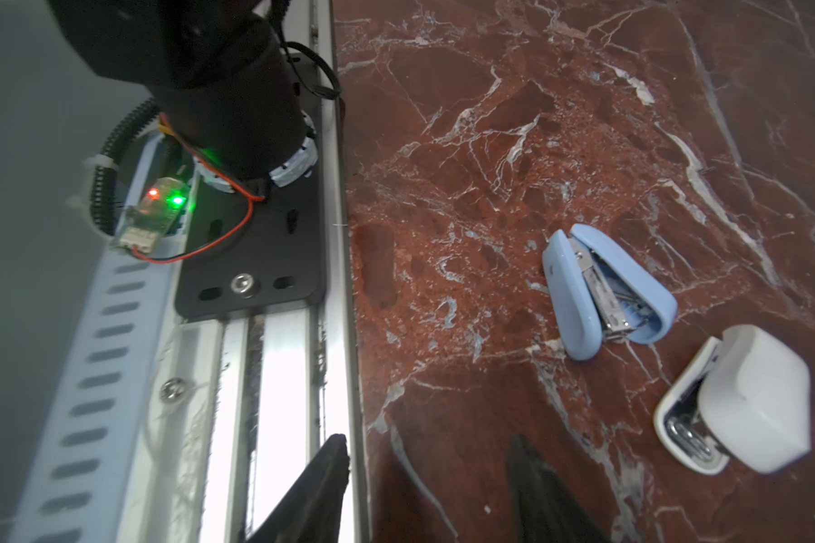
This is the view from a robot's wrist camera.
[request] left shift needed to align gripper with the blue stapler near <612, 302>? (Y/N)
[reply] N
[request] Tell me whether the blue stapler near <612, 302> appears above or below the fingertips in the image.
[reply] The blue stapler near <612, 302> appears above the fingertips in the image.
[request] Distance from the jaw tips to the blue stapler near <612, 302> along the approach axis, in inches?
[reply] Estimated 2.3in.
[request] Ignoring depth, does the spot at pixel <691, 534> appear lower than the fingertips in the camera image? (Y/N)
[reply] Y.
